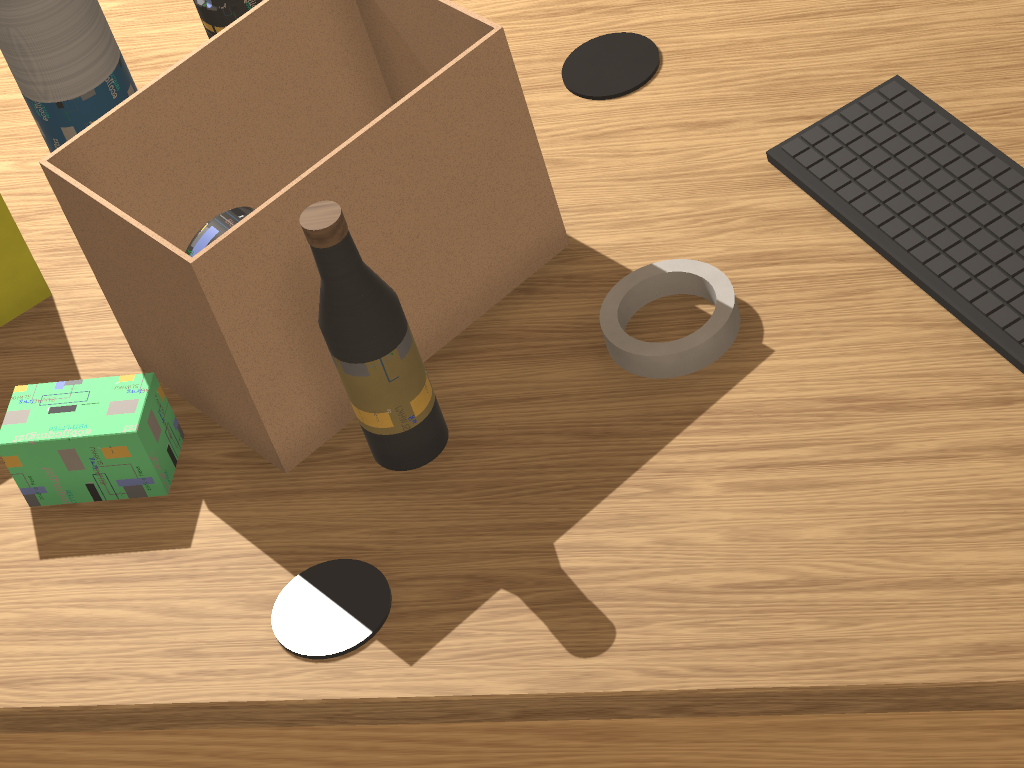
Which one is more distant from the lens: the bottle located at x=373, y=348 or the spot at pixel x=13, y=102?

the spot at pixel x=13, y=102

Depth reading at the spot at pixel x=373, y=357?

1.78 m

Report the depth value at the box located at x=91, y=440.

1.86 m

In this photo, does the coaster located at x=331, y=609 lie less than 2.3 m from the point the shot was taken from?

yes

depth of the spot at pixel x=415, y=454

1.85 m

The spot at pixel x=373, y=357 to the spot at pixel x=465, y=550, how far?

0.15 m

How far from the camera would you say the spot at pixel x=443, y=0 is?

1.88 m

